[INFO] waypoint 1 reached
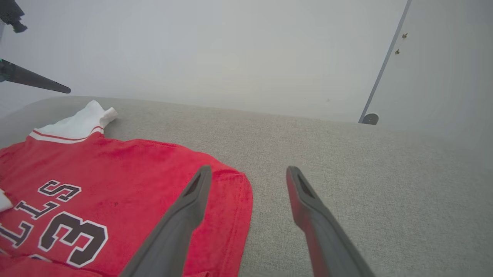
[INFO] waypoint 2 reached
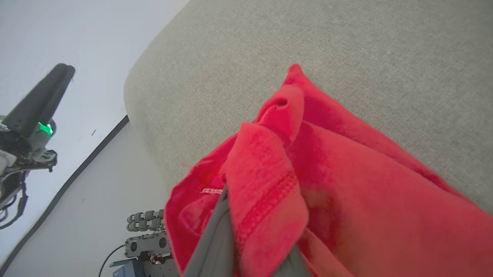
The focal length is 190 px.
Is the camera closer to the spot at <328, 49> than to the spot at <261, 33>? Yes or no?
yes
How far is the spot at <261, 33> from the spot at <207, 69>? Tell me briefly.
That's roughly 0.092 meters.
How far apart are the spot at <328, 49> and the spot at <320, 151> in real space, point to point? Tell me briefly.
About 0.129 meters, straight-line.
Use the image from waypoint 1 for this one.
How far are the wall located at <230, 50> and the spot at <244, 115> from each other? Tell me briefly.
Around 0.226 meters.
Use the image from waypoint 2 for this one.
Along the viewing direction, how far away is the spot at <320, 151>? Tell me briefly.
About 0.144 meters from the camera.
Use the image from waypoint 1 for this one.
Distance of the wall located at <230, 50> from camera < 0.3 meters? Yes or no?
no
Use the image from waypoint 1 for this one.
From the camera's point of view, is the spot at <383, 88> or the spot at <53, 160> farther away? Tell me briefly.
The spot at <383, 88> is farther.
